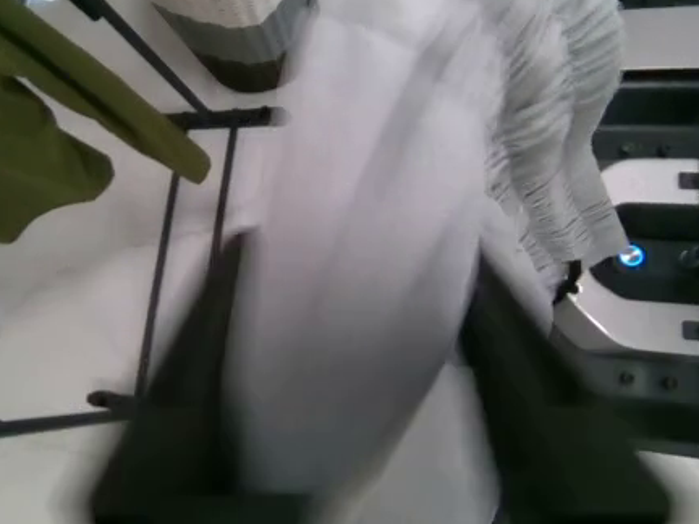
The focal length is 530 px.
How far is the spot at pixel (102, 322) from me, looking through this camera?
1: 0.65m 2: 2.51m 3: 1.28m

3

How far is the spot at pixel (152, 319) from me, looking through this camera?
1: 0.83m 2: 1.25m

2

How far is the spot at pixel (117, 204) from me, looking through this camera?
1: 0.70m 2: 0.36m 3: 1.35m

3

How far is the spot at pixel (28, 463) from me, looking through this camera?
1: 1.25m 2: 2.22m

1

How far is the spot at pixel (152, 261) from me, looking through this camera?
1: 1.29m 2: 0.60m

1

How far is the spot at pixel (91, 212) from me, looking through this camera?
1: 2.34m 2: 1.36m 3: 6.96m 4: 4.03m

2

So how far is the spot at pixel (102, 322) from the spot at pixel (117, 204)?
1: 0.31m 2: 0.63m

1

